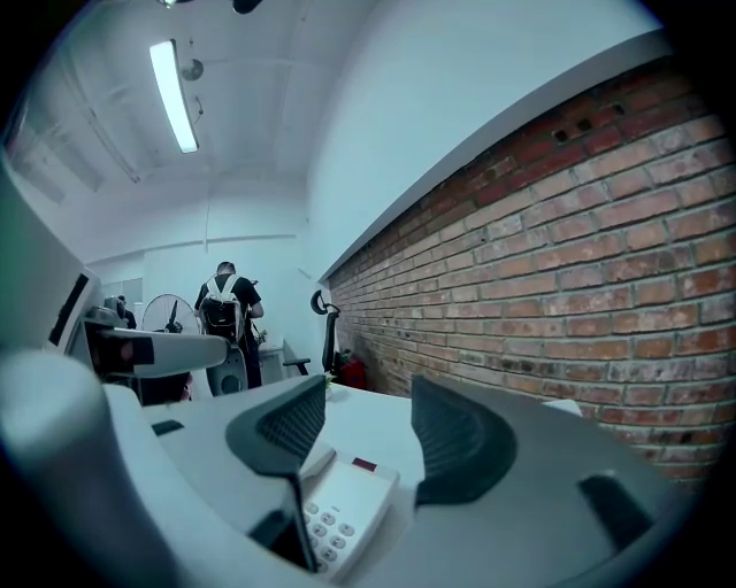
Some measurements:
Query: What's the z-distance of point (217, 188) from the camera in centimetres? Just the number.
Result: 179
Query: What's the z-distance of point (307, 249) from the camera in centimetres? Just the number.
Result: 229
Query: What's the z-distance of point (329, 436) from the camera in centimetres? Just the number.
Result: 34
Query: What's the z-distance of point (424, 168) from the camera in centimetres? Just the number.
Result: 46
